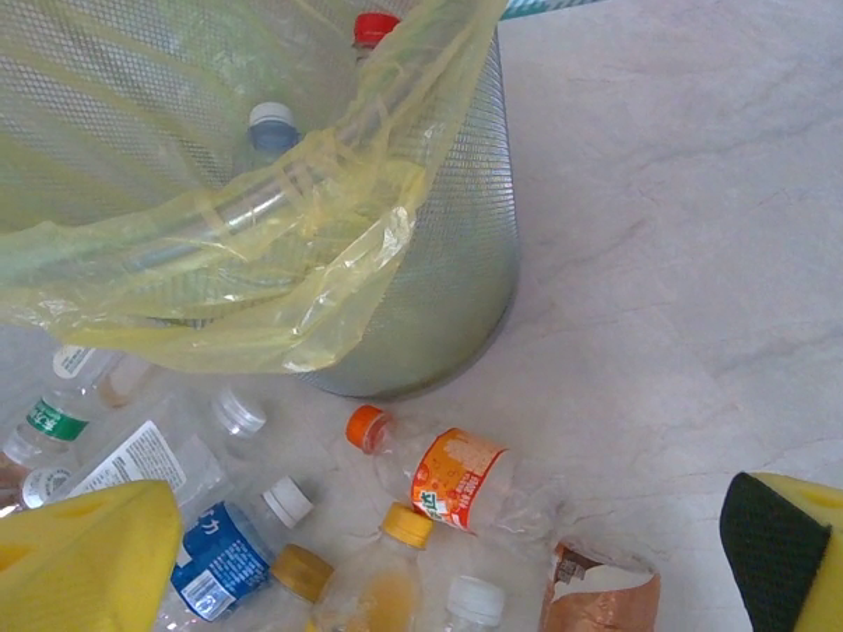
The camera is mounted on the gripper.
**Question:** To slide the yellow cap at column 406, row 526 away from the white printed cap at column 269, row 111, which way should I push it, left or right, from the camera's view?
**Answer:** Right.

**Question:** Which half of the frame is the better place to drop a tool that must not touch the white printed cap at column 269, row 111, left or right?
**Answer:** Right.

